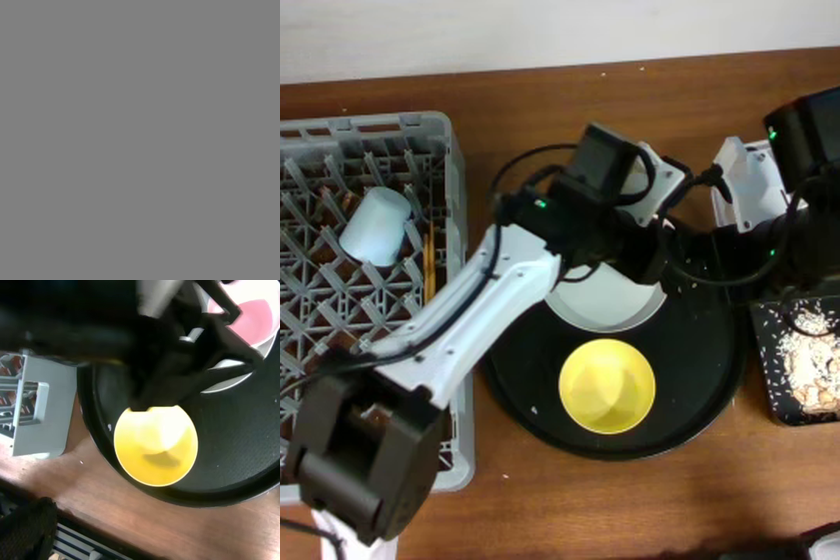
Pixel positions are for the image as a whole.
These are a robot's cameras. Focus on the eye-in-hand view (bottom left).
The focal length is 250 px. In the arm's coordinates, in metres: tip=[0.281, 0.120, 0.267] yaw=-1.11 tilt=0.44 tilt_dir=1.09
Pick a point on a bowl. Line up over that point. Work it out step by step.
Bowl: pixel (156, 445)
Going straight down, the gripper lands at: (228, 429)
Gap right in the picture ≈ -0.109 m
Gap up in the picture ≈ -0.026 m
Picture right, in the arm's axes = (cos(yaw), sin(yaw)) = (cos(-1.11), sin(-1.11)) = (0.445, -0.896)
Picture up, in the arm's axes = (-sin(yaw), cos(yaw)) = (0.896, 0.445)
Move = gap right × picture right + gap up × picture up = -0.109 × (0.445, -0.896) + (-0.026) × (0.896, 0.445) = (-0.072, 0.086) m
Target = tip + move = (0.281, 0.120) + (-0.072, 0.086) = (0.209, 0.206) m
Distance to move = √((-0.072)² + 0.086²) = 0.112 m
Lined up before the move (within 0.02 m)? 0.112 ≥ 0.02, so no
